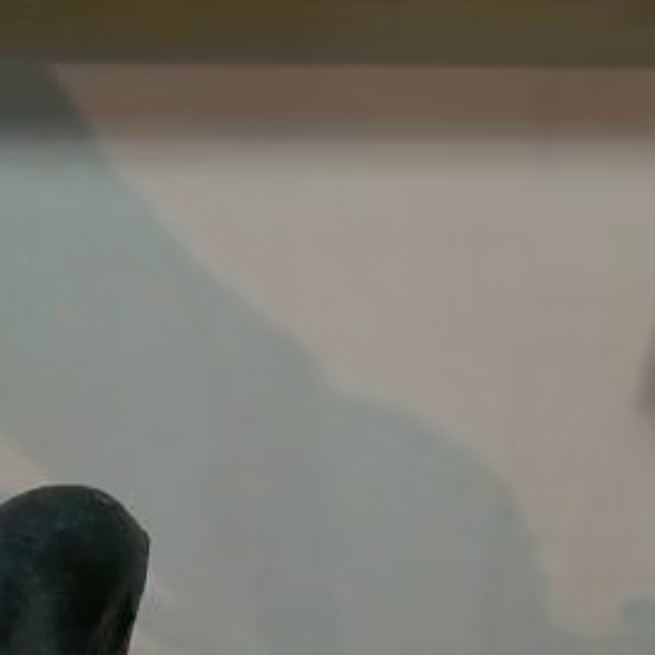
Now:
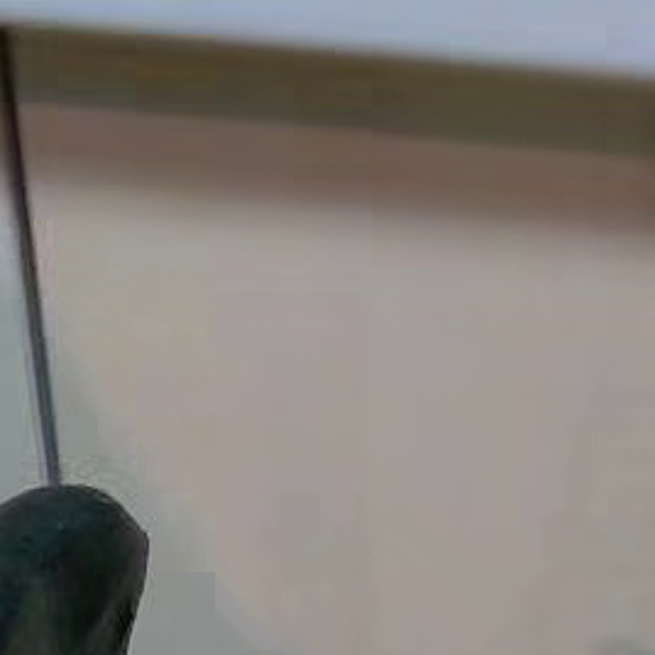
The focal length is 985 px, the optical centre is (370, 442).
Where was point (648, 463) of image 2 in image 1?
[520, 361]
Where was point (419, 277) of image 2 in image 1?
[280, 200]
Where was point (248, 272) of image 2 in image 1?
[119, 209]
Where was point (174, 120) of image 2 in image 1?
[29, 66]
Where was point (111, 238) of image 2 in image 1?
out of view
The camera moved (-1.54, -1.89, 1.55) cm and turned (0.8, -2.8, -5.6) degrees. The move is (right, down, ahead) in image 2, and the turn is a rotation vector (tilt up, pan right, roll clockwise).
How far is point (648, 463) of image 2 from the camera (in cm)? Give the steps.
In image 1: (520, 361)
Lens distortion: small
Corrected for the turn = (520, 361) rotated by (-0.8, 2.8, 5.6) degrees = (576, 392)
Shift in x = 576 - 648 = -72 px
Pixels from centre = 576 - 370 = 206 px
Depth = (focal length * move right - pixels from centre * move ahead) / shift = (985 * (-1.54) - 206 * 1.55) / (-72) = (-1516.9 - 319.3) / (-72) = -1836.2 / (-72) = 25.5 cm
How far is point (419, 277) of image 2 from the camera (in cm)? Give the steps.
In image 1: (280, 200)
Lens distortion: small
Corrected for the turn = (280, 200) rotated by (-0.8, 2.8, 5.6) degrees = (352, 210)
Shift in x = 352 - 419 = -67 px
Pixels from centre = 352 - 370 = -18 px
Depth = (focal length * move right - pixels from centre * move ahead) / shift = (985 * (-1.54) - (-18) * 1.55) / (-67) = (-1516.9 - (-27.9)) / (-67) = -1489 / (-67) = 22.2 cm
